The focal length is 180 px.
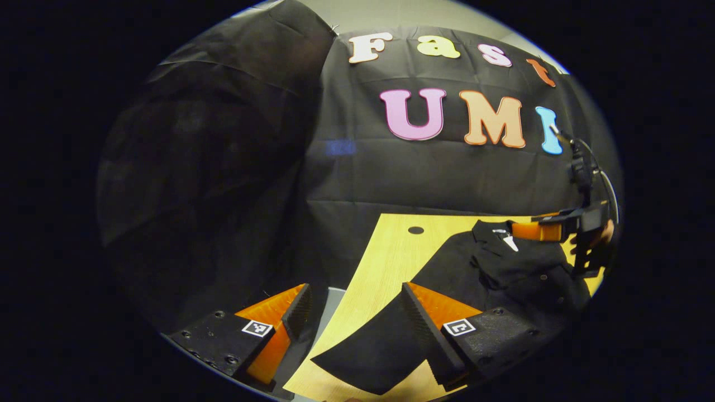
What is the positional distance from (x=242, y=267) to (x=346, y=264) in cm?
75.0

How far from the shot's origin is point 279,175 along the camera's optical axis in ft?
1.92

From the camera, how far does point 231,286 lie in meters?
0.34

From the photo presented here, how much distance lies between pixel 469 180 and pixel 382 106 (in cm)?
55.8

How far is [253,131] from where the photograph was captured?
408 millimetres

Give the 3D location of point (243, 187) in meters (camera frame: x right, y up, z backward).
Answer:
(-0.314, 0.048, -0.416)

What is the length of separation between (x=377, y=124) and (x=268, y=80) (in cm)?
53.1

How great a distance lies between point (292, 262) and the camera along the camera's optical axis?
2.314 ft

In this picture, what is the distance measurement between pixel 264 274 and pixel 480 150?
40.10 inches

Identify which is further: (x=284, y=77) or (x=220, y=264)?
(x=284, y=77)

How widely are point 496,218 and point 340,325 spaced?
2.319ft

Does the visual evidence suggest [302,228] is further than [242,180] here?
Yes

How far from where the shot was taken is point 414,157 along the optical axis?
734mm

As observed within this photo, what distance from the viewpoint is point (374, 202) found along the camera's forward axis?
85.8cm

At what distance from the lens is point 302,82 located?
0.57 meters

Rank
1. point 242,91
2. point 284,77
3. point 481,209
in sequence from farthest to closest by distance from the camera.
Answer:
point 481,209, point 284,77, point 242,91

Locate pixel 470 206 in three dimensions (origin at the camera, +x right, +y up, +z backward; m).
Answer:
(0.540, -0.017, -0.723)

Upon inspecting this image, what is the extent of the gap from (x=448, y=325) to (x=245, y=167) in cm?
53.4

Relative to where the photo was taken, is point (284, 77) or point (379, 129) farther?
point (379, 129)

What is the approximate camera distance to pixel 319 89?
74.5 centimetres

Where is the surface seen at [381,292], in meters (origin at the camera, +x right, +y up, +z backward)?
(0.044, -0.191, -0.290)

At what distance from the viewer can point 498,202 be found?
2.174 ft

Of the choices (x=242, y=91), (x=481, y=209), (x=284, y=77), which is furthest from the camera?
(x=481, y=209)
